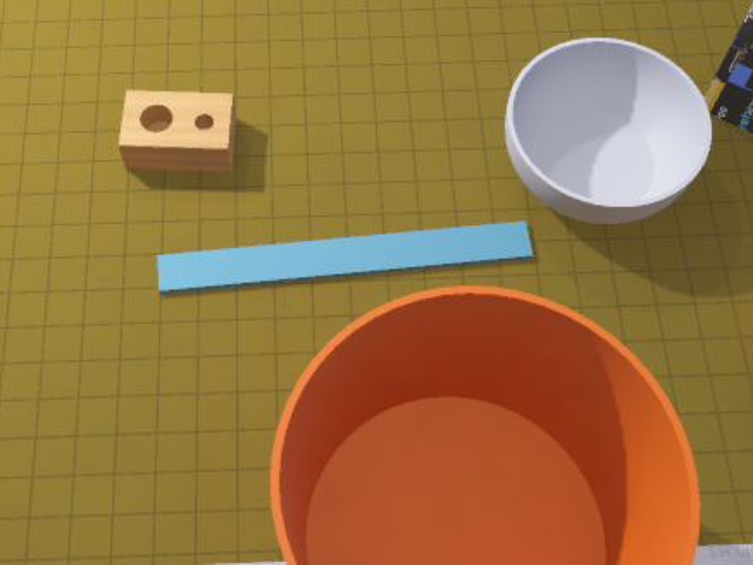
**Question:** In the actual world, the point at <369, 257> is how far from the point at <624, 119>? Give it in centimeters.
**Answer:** Around 19.3 cm.

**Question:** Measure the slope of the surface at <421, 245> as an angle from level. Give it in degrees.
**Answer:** Around 0°.

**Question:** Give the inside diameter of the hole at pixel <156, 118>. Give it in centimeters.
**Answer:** Around 2.1 cm.

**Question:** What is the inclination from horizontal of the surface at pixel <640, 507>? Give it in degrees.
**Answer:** Around 85°.

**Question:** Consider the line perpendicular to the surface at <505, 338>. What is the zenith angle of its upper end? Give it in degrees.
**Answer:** Around 85°.

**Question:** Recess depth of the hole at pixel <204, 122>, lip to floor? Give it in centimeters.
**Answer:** Around 1.5 cm.

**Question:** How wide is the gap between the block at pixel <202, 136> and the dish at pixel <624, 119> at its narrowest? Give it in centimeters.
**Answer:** Around 16.7 cm.

